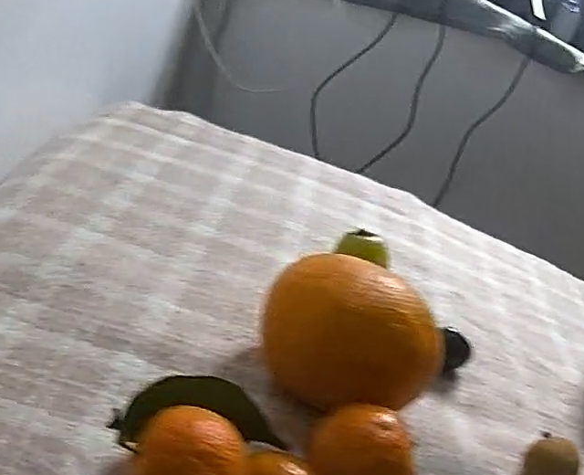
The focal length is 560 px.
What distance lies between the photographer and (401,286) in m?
0.207

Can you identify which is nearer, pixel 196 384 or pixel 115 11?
pixel 196 384

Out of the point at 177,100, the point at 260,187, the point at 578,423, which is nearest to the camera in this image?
the point at 578,423

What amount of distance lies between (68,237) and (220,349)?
98 mm

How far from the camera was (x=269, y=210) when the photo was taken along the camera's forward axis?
13.93 inches

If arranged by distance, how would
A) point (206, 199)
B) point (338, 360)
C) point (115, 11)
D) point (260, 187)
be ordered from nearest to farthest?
point (338, 360) < point (206, 199) < point (260, 187) < point (115, 11)

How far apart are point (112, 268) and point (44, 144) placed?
0.155 metres

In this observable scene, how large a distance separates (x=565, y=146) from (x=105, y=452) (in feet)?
2.336

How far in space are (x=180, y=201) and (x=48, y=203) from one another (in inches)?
3.05

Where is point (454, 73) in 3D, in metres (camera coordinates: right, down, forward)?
(0.202, -0.211, 0.665)

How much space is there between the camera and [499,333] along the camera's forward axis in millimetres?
327

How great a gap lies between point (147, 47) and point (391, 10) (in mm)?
296

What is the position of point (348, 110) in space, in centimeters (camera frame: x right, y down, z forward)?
(7.1, -16.2, 69.6)

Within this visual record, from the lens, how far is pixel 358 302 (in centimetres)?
19.3

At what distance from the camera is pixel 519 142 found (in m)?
0.701

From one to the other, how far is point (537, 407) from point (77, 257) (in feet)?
0.816

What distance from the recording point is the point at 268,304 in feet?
0.689

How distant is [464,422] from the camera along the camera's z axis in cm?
24.1

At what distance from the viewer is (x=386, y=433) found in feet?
0.555

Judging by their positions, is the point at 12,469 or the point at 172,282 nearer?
the point at 12,469

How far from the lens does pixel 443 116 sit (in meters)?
0.690

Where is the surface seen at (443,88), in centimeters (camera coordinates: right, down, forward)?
(18.8, -19.3, 67.4)

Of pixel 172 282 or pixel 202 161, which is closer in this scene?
pixel 172 282
